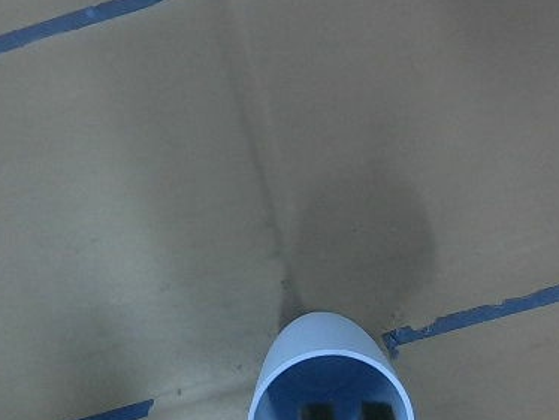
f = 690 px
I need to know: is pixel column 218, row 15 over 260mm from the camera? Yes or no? yes
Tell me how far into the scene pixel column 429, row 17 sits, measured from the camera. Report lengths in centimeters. roughly 39.6cm
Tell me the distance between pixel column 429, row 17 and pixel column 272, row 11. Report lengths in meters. roughly 0.091m
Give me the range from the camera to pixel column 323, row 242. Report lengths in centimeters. roughly 41.9cm
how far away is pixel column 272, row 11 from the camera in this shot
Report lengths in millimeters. roughly 399mm
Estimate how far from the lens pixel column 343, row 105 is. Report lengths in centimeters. roughly 40.6cm
